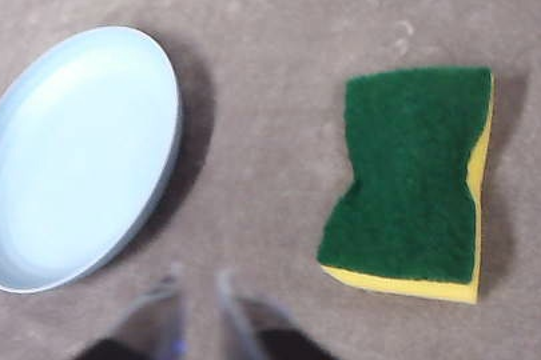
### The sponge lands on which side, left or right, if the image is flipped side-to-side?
left

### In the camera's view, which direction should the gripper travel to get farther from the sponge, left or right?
left

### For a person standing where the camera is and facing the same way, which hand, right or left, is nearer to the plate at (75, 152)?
left

